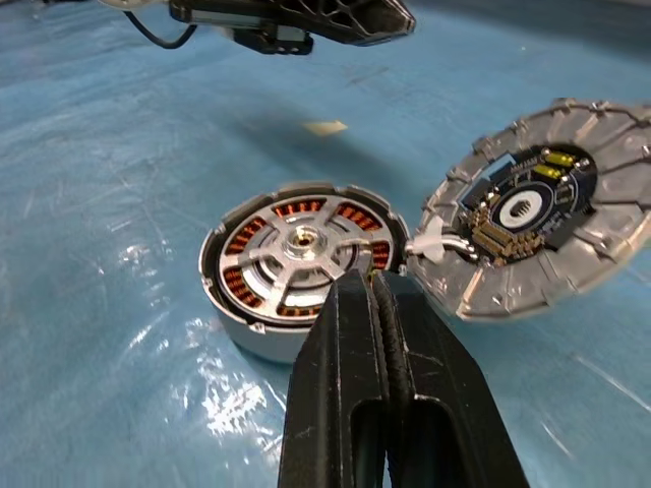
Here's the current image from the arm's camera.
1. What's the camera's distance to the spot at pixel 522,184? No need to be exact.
15 cm
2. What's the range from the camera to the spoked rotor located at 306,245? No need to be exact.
18 cm
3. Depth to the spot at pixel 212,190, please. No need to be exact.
28 cm
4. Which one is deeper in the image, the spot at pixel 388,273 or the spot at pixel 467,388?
the spot at pixel 388,273
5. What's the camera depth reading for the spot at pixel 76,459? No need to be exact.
16 cm
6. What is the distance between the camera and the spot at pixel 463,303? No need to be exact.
13 cm
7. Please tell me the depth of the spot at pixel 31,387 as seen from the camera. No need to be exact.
19 cm
